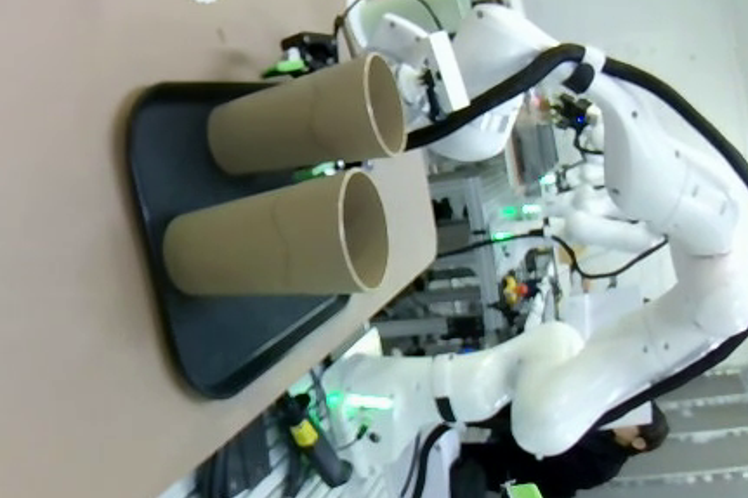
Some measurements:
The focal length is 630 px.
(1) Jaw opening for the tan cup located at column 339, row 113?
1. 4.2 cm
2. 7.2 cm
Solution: 2
